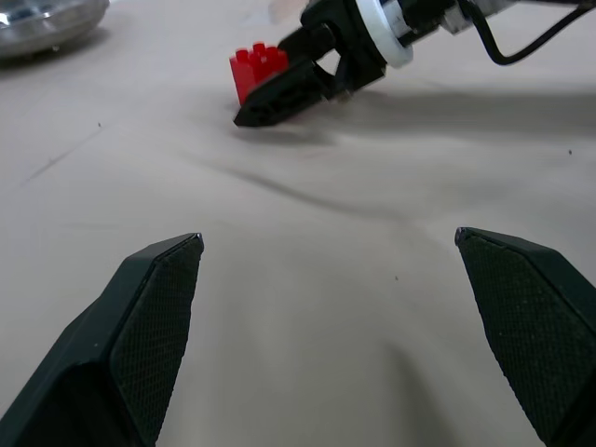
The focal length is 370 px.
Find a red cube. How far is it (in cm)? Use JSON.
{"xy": [255, 69], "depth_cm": 23.9}
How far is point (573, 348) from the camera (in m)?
0.060
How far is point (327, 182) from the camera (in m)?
0.202
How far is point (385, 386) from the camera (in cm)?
11.9
